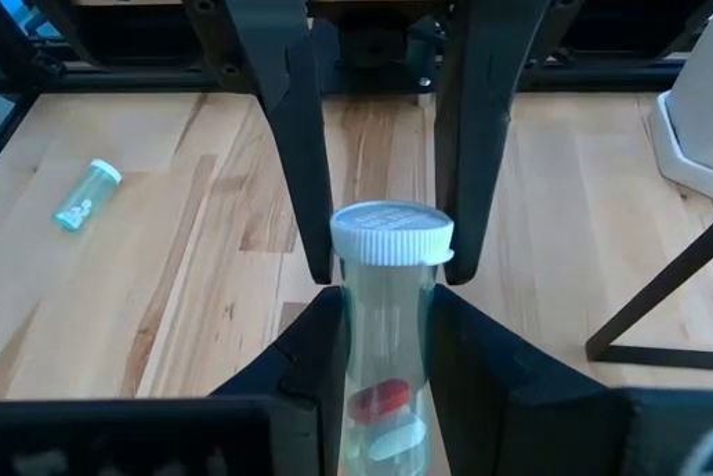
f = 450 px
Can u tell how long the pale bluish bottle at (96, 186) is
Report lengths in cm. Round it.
6 cm

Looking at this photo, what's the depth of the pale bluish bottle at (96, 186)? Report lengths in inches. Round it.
15 in

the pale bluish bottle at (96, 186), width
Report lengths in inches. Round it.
1 in

